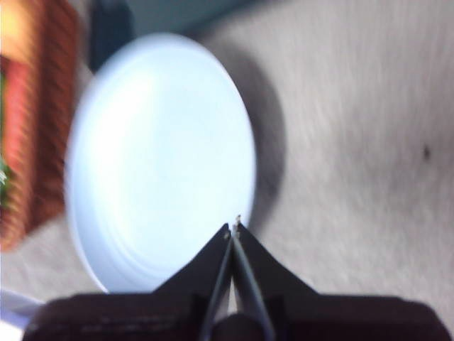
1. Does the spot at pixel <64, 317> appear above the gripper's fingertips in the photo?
no
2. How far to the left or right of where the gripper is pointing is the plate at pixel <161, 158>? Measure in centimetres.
6.1 cm to the left
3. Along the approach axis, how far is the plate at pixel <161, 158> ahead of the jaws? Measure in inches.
5.9 in
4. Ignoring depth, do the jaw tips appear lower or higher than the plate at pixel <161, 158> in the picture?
lower
